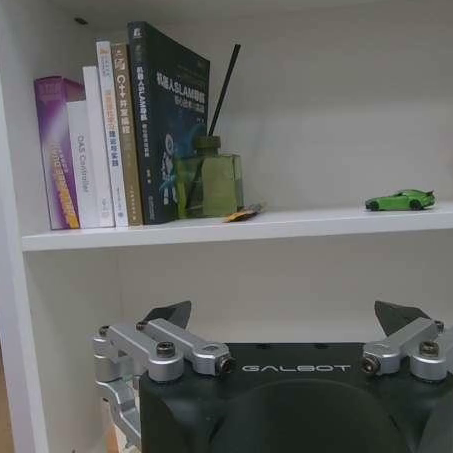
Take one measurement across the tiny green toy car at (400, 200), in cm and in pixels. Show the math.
Physical size ≈ 7.7 cm
Edge pixels: (368, 200), (434, 200)
Size in the image = 434 - 368 = 66 px
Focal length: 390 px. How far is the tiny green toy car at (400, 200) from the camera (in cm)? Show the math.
Depth = focal length · physical size / size in the image = 390 · 7.7 / 66 = 45.5 cm
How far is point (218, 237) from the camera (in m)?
0.454
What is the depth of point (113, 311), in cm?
69.8
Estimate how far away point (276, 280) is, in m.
0.698
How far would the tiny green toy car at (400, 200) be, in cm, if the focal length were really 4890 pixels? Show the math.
Depth = focal length · physical size / size in the image = 4890 · 7.7 / 66 = 570.5 cm
